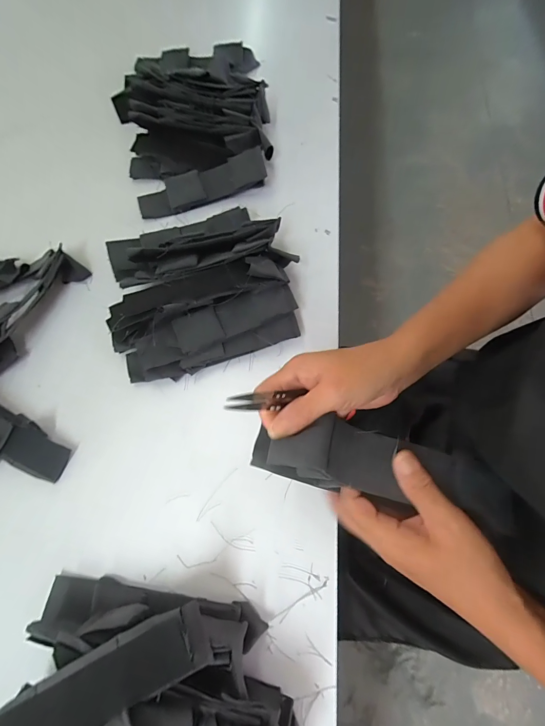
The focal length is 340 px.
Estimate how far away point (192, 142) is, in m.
0.506
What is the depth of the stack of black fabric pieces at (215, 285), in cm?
43.6
